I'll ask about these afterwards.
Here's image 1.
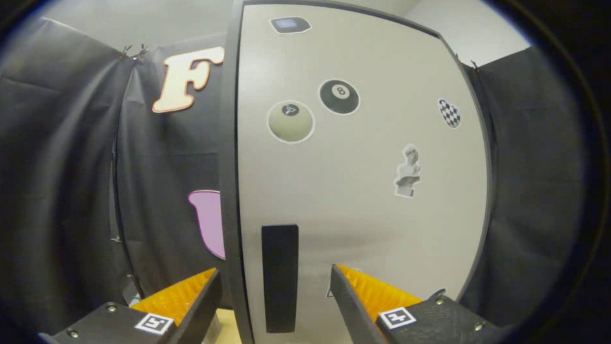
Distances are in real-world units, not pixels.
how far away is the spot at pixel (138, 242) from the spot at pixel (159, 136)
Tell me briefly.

approx 0.200 m

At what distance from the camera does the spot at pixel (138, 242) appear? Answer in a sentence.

It's 0.245 m away.

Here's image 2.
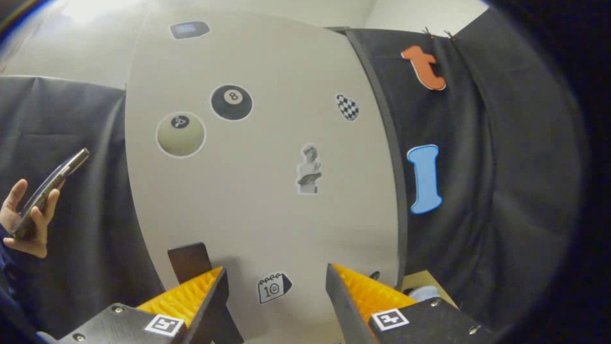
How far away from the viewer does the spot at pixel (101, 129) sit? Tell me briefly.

0.233 m.

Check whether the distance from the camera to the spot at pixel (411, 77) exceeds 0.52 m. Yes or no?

yes

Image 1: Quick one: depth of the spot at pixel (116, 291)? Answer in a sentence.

The camera is 0.207 m from the spot at pixel (116, 291).

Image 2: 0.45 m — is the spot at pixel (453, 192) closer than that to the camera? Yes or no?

no

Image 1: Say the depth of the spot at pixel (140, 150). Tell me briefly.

Around 0.252 m.

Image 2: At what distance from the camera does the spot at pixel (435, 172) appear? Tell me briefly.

Approximately 0.786 m.

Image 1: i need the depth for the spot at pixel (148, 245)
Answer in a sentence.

Its depth is about 0.247 m.

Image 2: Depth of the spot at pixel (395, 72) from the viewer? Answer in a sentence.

Its depth is about 0.766 m.

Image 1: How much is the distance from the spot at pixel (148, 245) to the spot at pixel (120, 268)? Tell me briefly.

roughly 0.103 m

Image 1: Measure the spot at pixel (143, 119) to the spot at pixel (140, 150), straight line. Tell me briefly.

Just about 0.058 m.

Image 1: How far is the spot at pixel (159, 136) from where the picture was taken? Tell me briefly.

Around 0.256 m.

